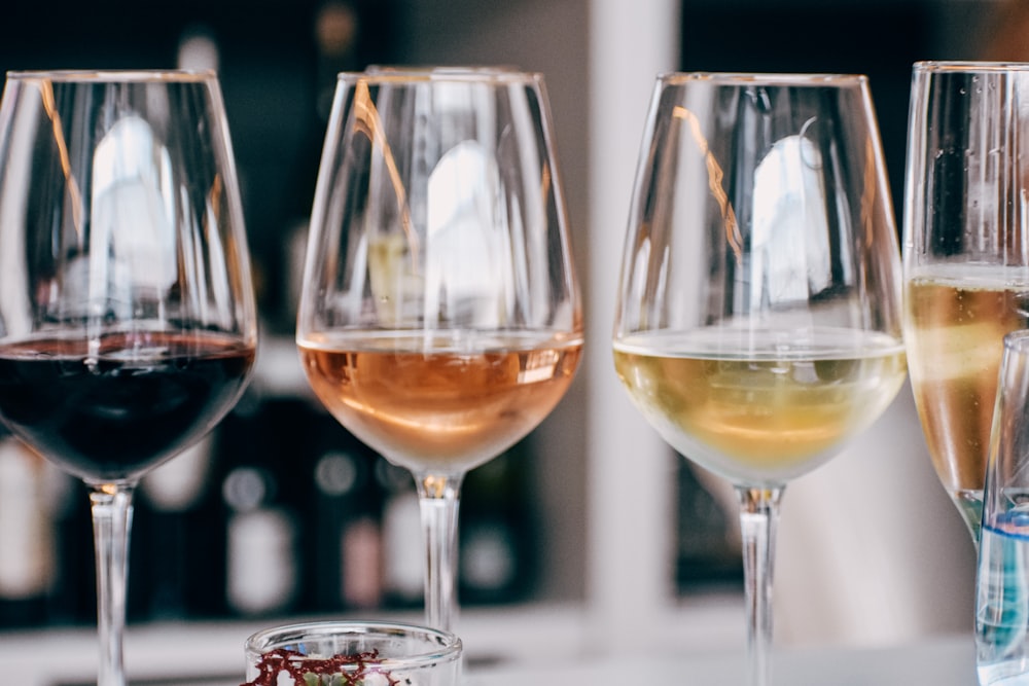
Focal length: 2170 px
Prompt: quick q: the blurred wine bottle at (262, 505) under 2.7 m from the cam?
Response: Yes.

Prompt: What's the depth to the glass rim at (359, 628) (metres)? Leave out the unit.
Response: 0.622

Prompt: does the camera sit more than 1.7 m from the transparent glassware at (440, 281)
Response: No.

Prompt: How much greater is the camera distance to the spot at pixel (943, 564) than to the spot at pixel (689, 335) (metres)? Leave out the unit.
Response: 0.587

